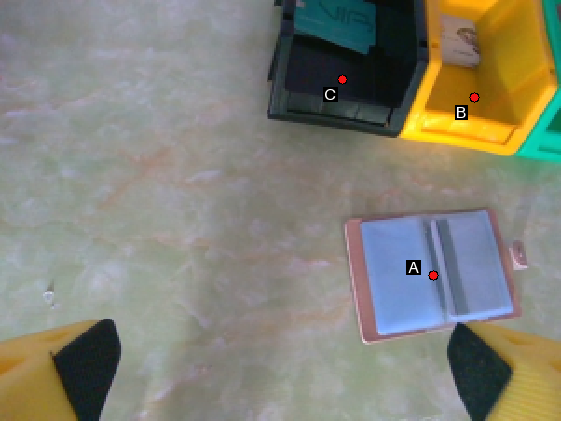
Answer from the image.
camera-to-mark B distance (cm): 37
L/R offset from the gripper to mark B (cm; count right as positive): 20
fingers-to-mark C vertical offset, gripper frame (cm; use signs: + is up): 2
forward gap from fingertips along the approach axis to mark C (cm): 29
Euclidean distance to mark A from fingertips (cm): 25
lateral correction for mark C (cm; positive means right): 5
